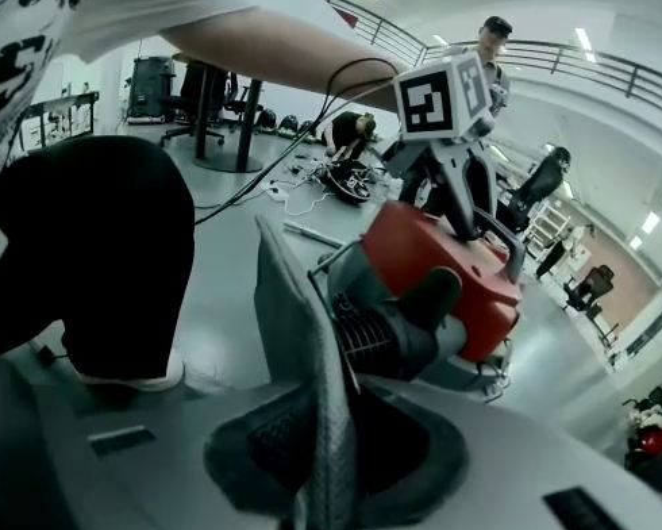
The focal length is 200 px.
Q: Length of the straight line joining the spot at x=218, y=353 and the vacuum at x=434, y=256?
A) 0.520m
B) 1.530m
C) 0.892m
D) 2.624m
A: A)
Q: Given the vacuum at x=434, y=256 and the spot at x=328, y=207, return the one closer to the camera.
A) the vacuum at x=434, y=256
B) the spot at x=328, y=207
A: A)
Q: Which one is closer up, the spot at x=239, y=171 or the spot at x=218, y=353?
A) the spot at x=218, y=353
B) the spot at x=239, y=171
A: A)
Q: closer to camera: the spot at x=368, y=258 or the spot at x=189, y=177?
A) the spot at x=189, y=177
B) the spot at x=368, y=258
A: B)
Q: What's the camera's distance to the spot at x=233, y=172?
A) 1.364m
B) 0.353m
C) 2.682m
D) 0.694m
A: A)
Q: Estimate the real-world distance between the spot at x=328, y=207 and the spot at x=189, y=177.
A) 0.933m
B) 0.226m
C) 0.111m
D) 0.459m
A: A)
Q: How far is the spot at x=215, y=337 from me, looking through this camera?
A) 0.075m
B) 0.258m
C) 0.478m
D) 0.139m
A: C)
